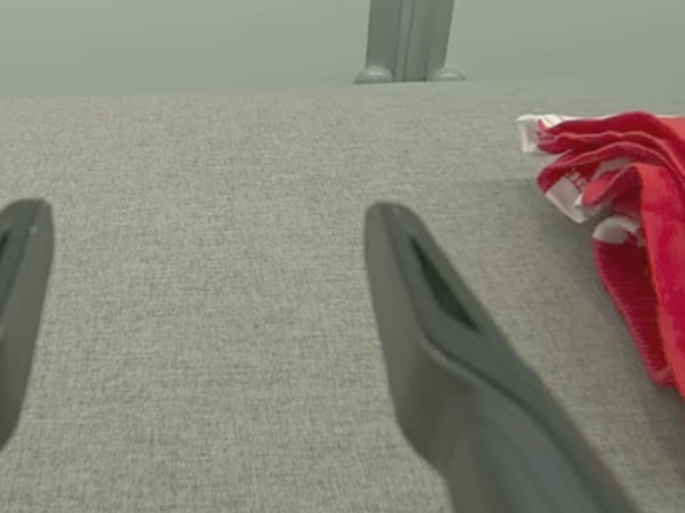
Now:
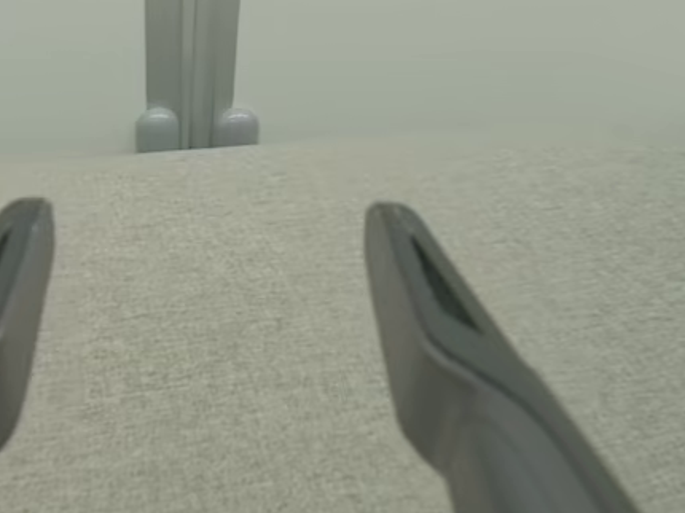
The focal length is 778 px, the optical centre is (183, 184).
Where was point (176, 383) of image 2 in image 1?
[452, 213]
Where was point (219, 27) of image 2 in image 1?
out of view
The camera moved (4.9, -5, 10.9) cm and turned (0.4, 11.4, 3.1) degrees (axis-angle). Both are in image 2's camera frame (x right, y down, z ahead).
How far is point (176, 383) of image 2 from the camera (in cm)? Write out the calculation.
Same point in image 1: (452, 213)
Lens distortion: small
Without the rotation = (452, 213) rotated by (-0.4, -11.4, -3.1) degrees = (289, 207)
Parallax in y = 207 - 383 = -176 px
Pixels from centre = 207 - 184 = 23 px
Depth = (focal length * move down - pixels from centre * move ahead) / parallax = (778 * (-5) - 23 * 10.9) / (-176) = (-3890 - 250.7) / (-176) = -4140.7 / (-176) = 23.5 cm
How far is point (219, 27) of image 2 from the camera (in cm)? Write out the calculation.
Same point in image 1: out of view, so can't triangulate
Estimated depth: about 64.9 cm
